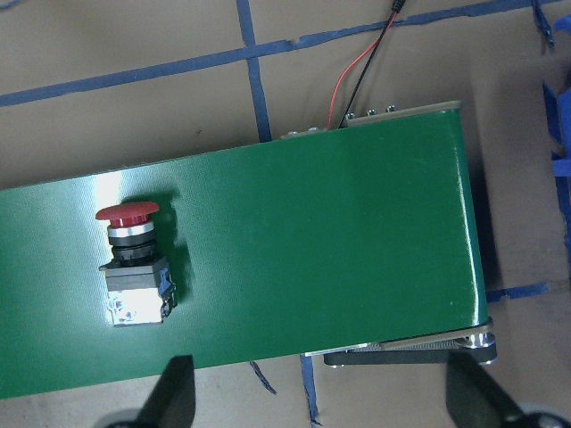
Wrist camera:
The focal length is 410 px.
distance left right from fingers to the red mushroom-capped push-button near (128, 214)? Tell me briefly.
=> 11.6 cm to the left, more or less.
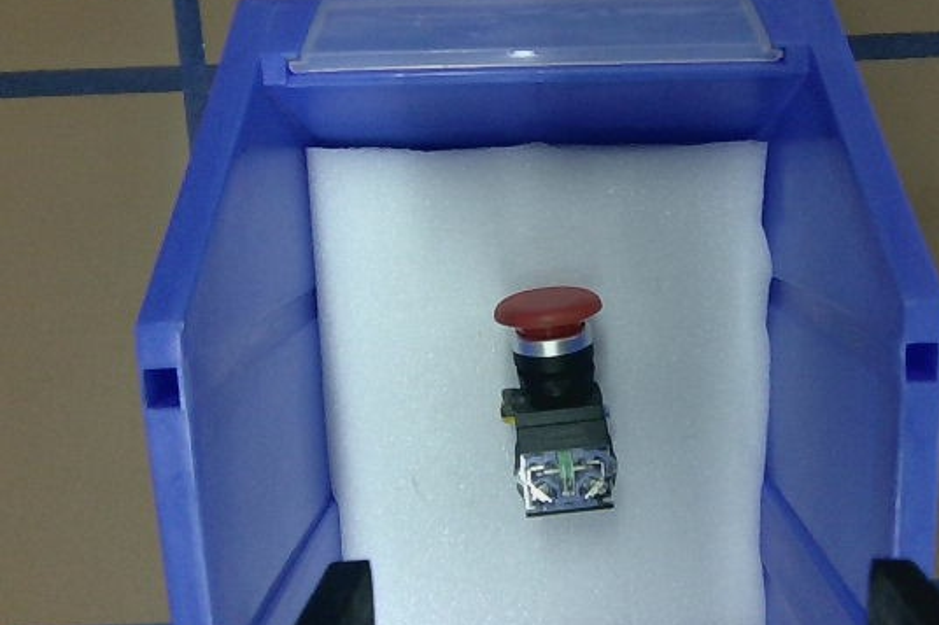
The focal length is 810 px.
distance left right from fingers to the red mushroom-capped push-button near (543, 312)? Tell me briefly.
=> 2.0 cm to the left, more or less.
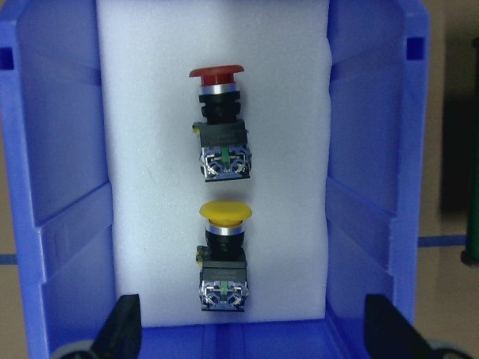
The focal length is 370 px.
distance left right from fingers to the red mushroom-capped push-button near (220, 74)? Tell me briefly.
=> 1.7 cm to the left, more or less.
